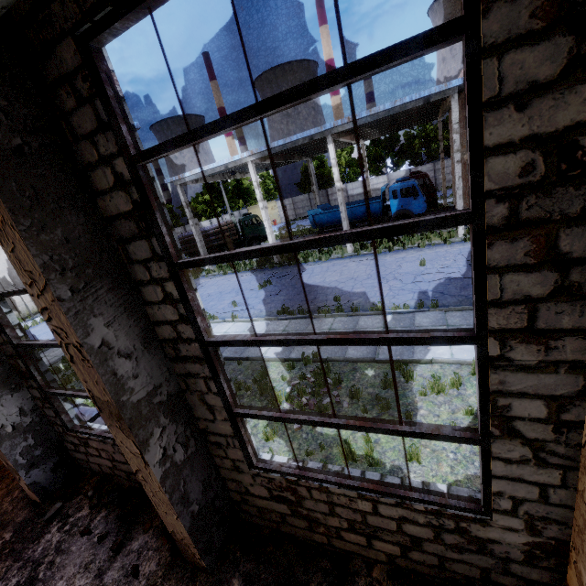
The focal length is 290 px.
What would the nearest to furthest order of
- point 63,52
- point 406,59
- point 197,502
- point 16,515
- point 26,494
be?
point 406,59 < point 63,52 < point 197,502 < point 16,515 < point 26,494

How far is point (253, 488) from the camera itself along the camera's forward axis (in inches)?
170

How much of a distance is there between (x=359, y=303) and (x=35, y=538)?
37.2 feet

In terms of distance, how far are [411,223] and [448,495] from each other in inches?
118

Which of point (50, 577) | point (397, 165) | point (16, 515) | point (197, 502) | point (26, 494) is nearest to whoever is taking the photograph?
point (197, 502)

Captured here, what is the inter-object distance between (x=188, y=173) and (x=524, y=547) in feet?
82.3

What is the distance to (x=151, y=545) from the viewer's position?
4.76 m

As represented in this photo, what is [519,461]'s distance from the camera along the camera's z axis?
2.55 meters

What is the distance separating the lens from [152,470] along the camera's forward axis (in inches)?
136

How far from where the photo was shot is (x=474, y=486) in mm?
4910

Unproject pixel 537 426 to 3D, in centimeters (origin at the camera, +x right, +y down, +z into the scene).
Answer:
(198, 107, 236)

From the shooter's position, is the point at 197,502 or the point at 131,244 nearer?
the point at 131,244

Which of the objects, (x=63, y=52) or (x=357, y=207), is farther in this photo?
(x=357, y=207)

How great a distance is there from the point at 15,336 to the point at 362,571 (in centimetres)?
685

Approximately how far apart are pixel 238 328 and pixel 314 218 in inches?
531

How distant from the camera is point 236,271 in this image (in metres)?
24.0

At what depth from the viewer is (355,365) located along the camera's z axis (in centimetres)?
873

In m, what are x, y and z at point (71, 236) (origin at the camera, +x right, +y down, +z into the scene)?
(-2.17, -0.55, 2.88)

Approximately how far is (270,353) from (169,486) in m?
6.97

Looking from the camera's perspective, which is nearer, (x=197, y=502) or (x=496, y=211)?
(x=496, y=211)

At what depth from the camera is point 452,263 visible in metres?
14.3

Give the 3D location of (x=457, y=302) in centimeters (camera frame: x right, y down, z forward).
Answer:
(602, 35, 1073)

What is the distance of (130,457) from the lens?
3.53 metres
